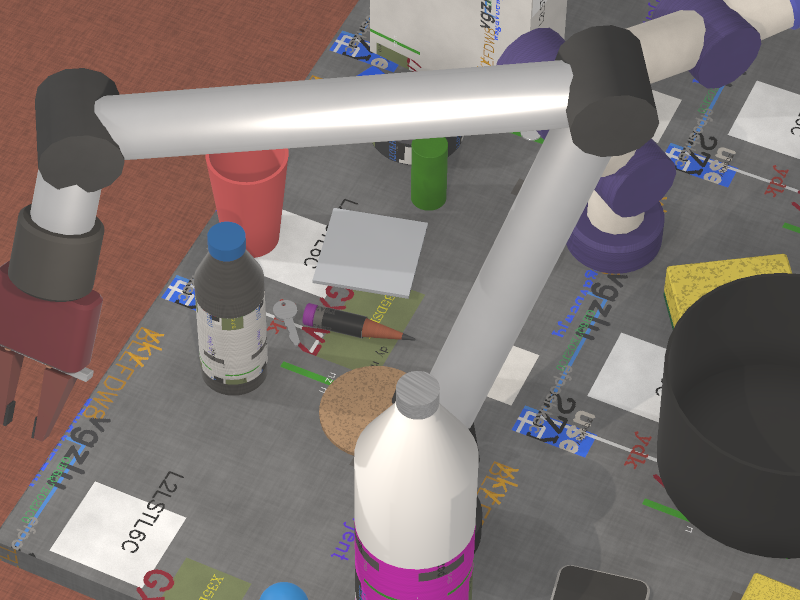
Please verify whether the lens is less than 99 centimeters from the point at x=514, y=130.

No

How far away does the bottle at x=415, y=499 sit from the point where this was shot?

195 centimeters

Tell me the distance between the camera and the cup at x=250, y=193.

232 centimeters

